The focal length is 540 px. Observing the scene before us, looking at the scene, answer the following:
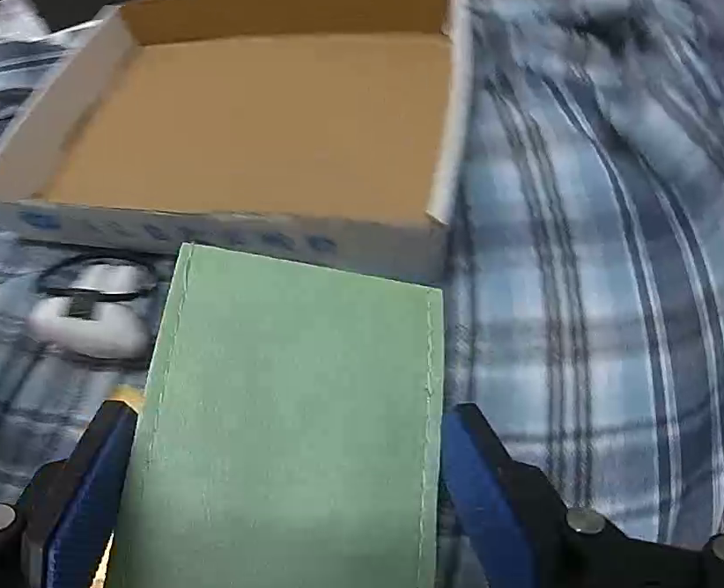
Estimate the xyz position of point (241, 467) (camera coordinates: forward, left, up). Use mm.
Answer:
(106, 24, -36)

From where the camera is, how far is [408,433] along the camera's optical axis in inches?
4.66

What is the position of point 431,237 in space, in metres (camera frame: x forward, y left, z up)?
(0.191, -0.025, 0.020)

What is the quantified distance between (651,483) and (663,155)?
14.2cm

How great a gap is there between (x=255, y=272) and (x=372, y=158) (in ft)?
0.461

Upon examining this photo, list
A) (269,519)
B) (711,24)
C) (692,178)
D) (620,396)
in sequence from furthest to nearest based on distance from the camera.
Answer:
(711,24)
(692,178)
(620,396)
(269,519)

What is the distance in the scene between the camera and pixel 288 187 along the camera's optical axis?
0.253m

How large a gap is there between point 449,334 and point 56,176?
0.803 feet

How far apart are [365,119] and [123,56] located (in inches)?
7.72

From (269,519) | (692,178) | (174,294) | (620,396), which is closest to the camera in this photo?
(269,519)

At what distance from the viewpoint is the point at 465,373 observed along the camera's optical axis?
195mm

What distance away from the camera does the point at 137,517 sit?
0.310 ft

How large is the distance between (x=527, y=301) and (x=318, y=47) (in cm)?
20.8

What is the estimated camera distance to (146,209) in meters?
0.205

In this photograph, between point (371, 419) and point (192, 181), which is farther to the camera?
point (192, 181)

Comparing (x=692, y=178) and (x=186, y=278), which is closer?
(x=186, y=278)

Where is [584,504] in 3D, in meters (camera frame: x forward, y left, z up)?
(0.164, -0.077, -0.071)

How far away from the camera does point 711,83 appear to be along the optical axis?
195mm

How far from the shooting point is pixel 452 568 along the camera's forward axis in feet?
0.522

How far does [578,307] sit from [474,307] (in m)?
0.043

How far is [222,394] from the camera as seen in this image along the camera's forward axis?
0.114 m

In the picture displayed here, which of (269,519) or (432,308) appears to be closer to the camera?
(269,519)

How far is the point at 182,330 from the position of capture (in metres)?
0.119
